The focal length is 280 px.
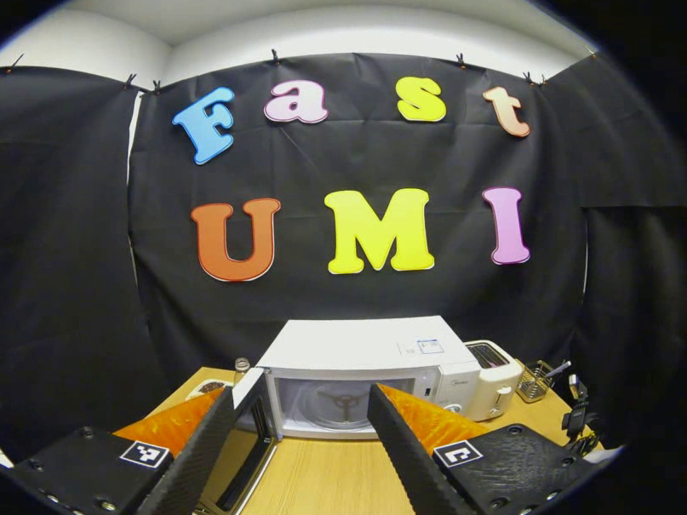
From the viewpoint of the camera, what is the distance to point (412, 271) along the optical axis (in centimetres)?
83.8

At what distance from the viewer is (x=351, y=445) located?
0.44 meters

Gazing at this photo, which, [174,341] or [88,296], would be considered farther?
[174,341]

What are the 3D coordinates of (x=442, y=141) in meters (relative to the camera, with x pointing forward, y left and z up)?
(0.827, -0.353, 0.456)

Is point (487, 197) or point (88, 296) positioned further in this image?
point (487, 197)

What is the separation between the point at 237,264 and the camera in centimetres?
79.6

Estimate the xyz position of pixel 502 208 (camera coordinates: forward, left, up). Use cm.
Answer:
(80.2, -54.5, 19.5)

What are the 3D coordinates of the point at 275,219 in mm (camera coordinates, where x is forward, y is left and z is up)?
(807, 206, 135)

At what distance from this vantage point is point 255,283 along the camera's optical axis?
80.2 cm

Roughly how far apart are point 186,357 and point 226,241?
0.49 m

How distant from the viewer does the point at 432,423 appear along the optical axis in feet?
0.31

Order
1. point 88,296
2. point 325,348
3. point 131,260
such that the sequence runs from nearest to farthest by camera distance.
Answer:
point 325,348 → point 88,296 → point 131,260

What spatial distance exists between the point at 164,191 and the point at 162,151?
185 millimetres

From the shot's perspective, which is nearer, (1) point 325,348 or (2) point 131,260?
(1) point 325,348

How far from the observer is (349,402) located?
1.779 feet

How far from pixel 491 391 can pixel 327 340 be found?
378 mm

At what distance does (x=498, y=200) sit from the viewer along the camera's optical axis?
0.80m

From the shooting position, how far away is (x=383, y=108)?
813mm

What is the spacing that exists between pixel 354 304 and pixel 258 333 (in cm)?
32.3

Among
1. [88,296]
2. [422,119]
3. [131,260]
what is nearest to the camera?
[88,296]

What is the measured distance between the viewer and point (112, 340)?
606 mm

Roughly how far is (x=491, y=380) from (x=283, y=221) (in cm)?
73.2

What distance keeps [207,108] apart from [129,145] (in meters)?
0.35
